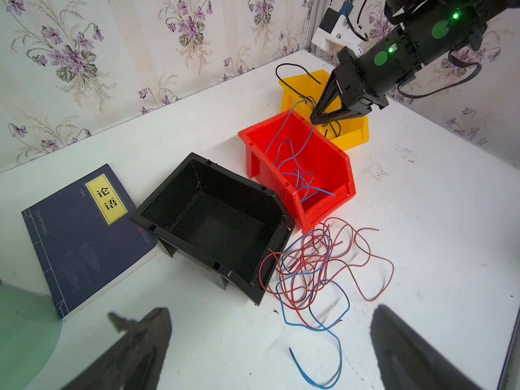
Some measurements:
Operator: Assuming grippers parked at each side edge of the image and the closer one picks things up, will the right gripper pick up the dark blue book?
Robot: no
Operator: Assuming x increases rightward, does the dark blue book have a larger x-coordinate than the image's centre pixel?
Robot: no
